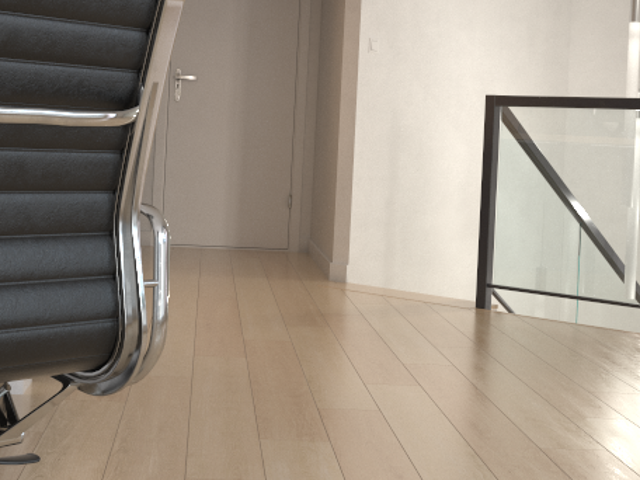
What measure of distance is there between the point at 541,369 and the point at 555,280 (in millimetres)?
1331

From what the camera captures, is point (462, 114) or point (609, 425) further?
point (462, 114)

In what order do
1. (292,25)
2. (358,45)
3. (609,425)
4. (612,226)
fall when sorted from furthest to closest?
(292,25), (358,45), (612,226), (609,425)

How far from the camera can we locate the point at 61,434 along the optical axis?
3139 mm

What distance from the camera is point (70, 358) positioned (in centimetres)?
170

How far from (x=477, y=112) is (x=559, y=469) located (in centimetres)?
461

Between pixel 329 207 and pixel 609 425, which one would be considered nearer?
pixel 609 425

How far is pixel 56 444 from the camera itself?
3.04 metres

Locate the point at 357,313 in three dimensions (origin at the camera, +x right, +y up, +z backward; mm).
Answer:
(162, -319, -5519)

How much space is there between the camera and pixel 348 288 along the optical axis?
6.40 meters

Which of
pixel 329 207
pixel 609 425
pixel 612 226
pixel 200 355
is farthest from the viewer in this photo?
pixel 329 207

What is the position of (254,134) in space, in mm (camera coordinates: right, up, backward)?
(-428, 695, -8123)

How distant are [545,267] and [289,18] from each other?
3.10 m

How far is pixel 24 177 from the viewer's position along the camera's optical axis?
1.59m

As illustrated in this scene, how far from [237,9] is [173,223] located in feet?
4.81

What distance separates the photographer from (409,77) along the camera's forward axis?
691 cm

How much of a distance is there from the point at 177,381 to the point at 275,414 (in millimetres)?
496

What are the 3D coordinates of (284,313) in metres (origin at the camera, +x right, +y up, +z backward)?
(-0.15, -0.31, -5.40)

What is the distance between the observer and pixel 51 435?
3.12 m

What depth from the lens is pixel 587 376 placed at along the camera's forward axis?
431 cm

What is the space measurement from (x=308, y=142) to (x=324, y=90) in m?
0.65

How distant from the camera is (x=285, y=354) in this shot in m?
4.43

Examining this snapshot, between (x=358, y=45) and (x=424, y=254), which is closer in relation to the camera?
(x=358, y=45)
